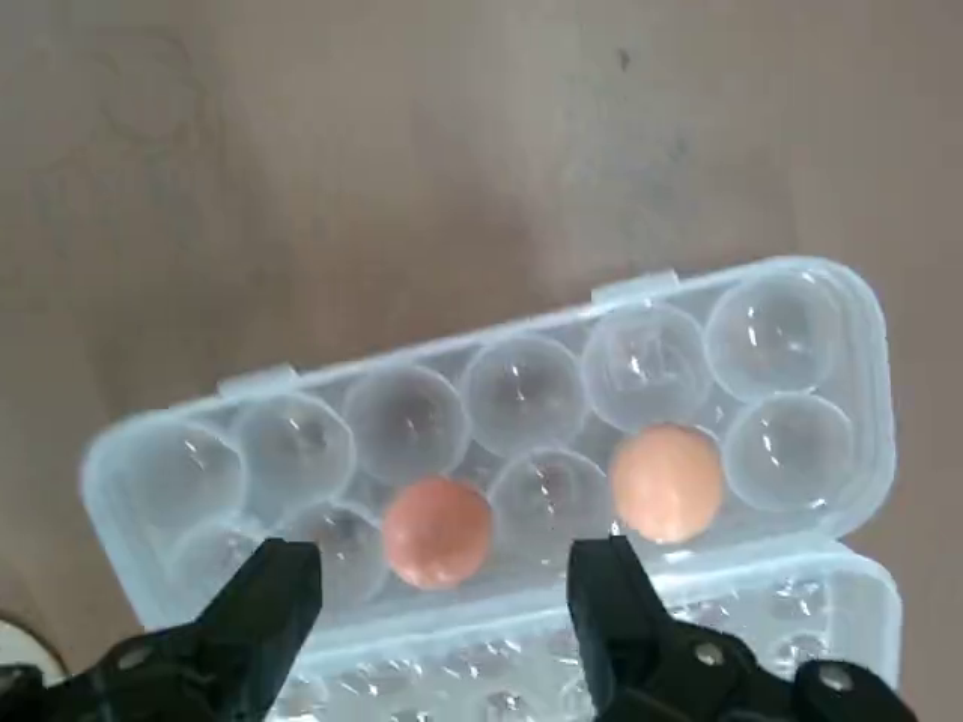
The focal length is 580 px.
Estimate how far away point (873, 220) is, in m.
0.230
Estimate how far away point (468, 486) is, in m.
0.233
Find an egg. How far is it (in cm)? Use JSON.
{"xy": [664, 470], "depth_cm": 21.2}
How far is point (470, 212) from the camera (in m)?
0.235
